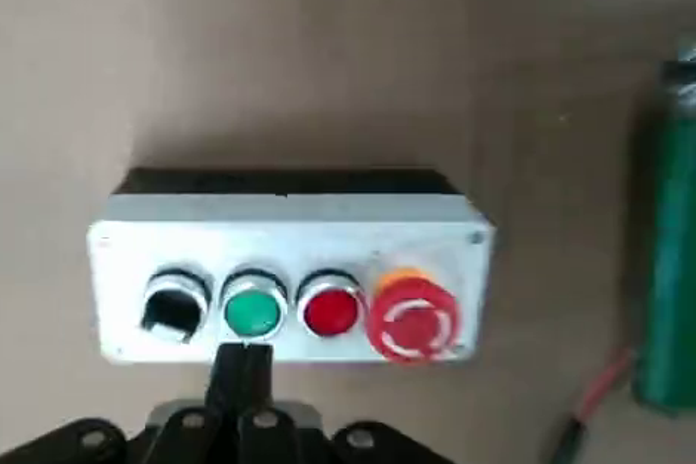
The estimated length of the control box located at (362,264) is 6.7 inches.
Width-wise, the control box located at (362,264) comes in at 3.7 inches.
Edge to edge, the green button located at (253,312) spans 0.9 inches.
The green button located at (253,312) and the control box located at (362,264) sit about 2.0 inches from each other.
